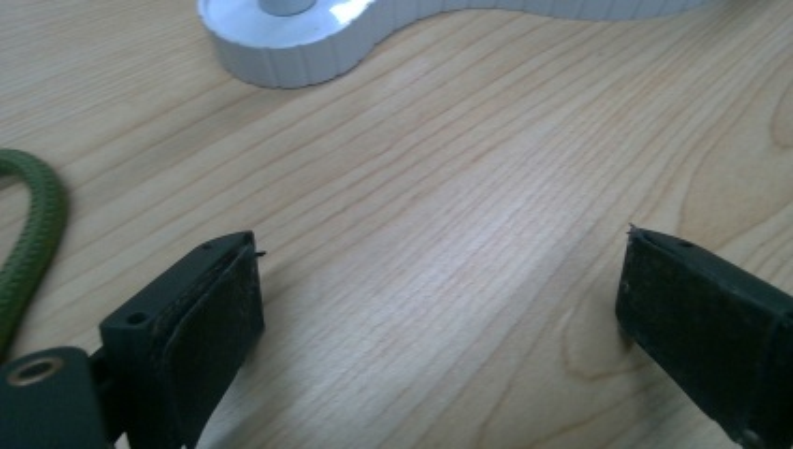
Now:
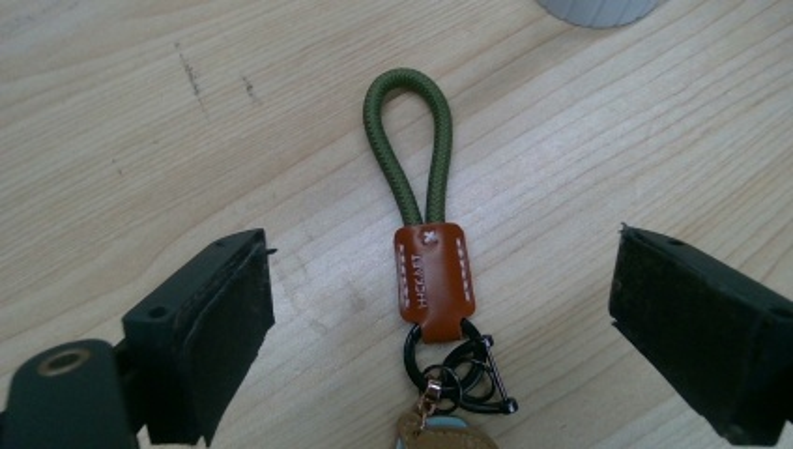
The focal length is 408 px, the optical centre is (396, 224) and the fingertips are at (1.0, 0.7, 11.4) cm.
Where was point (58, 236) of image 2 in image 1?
out of view
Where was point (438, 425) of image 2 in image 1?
out of view
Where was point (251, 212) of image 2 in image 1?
out of view
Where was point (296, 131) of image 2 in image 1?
out of view
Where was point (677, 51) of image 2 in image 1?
[383, 107]
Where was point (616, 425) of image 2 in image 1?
out of view
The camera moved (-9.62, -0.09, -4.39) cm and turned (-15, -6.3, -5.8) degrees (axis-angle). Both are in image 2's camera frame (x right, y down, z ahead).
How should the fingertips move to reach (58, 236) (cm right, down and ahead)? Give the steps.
Match in image 1: out of view, so can't triangulate
Depth ≈ 16.0 cm
Right of the camera = (x - centre x) * depth / focal length = (58 - 396) * 16.0 / 408 = -13.3 cm
Down from the camera = (y - centre y) * depth / focal length = (236 - 224) * 16.0 / 408 = 0.5 cm
From the fingertips = (right, down, depth) - fingertips = (-13.3, 0.5, 16.0) - (1.0, 0.7, 11.4) = (-14.3, -0.2, 4.6) cm
Between the fingers? no
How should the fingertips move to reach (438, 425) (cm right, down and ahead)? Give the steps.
Match in image 1: out of view, so can't triangulate
Depth ≈ 12.8 cm
Right of the camera = (x - centre x) * depth / focal length = (438 - 396) * 12.8 / 408 = 1.3 cm
Down from the camera = (y - centre y) * depth / focal length = (425 - 224) * 12.8 / 408 = 6.3 cm
From the fingertips = (right, down, depth) - fingertips = (1.3, 6.3, 12.8) - (1.0, 0.7, 11.4) = (0.3, 5.6, 1.4) cm
Between the fingers? no
